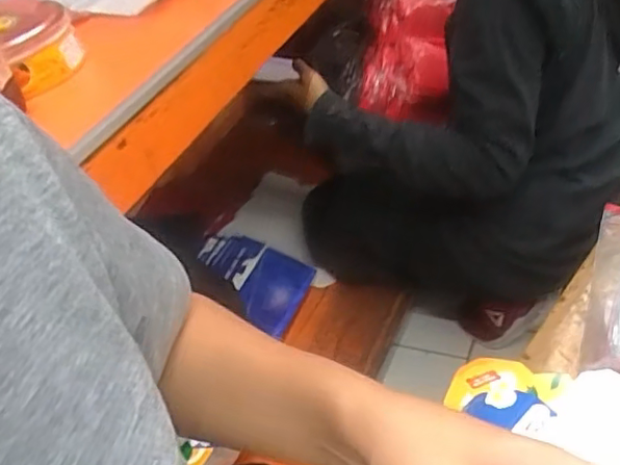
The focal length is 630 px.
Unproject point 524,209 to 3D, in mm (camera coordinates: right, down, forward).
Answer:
(333, -36, 932)

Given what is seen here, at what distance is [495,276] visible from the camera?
101.4 centimetres

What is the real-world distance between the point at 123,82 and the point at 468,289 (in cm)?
65.0

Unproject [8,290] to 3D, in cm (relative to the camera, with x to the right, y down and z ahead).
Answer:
(-8.7, 1.7, 20.2)

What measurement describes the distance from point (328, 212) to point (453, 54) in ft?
1.459

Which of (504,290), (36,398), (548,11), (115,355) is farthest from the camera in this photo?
(504,290)

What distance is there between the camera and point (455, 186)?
0.825 m

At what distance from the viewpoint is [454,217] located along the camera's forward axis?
1016mm

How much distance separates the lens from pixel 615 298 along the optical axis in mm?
652

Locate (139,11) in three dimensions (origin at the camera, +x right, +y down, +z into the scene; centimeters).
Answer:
(-17.1, -22.9, 68.3)

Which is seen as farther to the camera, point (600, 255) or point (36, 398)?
point (600, 255)

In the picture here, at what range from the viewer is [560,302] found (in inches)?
27.88

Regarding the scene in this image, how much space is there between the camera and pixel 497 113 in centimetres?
73.8

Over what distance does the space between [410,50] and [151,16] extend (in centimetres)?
54.8

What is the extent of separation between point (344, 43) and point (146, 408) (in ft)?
3.724

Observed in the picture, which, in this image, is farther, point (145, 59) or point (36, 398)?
point (145, 59)

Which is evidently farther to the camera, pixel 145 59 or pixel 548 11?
pixel 548 11

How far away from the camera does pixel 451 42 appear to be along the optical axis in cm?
98.1

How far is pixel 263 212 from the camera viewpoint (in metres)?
1.476

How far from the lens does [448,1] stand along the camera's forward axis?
1.034m

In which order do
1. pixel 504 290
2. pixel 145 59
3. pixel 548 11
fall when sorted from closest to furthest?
pixel 145 59 < pixel 548 11 < pixel 504 290

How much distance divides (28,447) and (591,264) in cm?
69.0

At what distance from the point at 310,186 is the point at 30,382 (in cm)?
121.3
